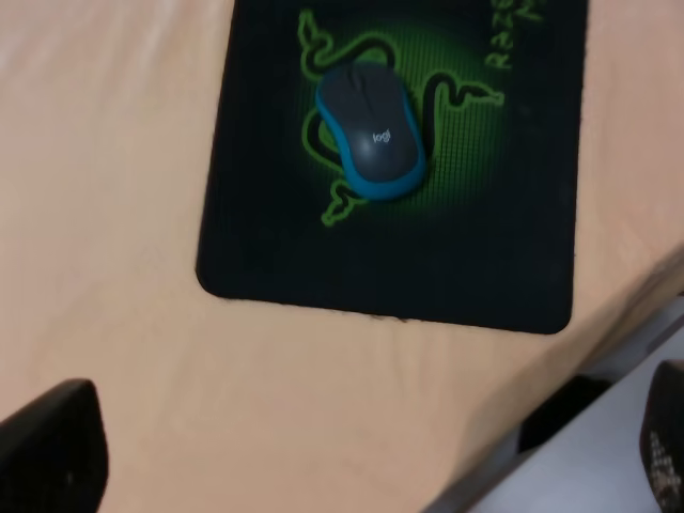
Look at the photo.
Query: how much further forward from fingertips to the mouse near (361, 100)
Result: 311 millimeters.
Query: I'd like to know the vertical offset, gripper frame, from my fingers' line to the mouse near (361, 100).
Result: Up: 8 millimeters.
